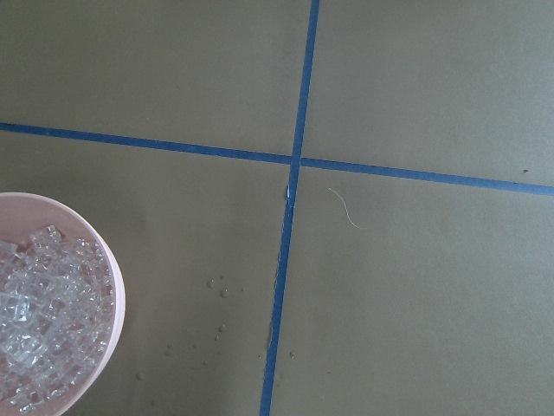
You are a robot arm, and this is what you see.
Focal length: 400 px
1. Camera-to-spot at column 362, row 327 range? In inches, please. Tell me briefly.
I'd estimate 16.5 in.
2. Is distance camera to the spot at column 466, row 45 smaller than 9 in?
No.
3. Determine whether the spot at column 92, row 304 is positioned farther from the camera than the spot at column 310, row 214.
No.
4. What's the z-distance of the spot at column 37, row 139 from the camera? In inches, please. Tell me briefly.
The depth is 18.2 in.
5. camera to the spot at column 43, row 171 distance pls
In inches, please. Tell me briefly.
Estimated at 17.9 in.
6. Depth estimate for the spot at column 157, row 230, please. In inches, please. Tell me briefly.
I'd estimate 17.3 in.
